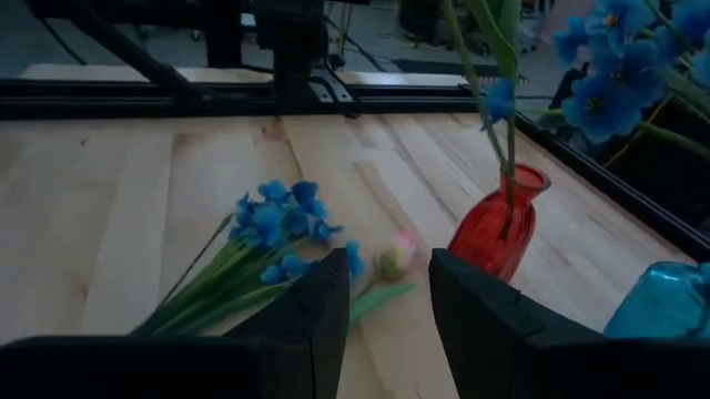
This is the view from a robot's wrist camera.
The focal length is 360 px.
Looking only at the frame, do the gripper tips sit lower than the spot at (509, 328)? no
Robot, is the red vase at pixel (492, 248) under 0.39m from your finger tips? yes
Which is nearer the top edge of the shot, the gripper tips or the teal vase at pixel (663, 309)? the gripper tips
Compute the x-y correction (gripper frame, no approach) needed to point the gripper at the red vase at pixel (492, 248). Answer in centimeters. 9.2 right / 7.6 down
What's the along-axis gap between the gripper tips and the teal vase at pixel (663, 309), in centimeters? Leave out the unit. 9.6
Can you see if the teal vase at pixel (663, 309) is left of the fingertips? no
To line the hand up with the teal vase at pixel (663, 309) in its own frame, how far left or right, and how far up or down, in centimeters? 18.6 right / 9.1 down
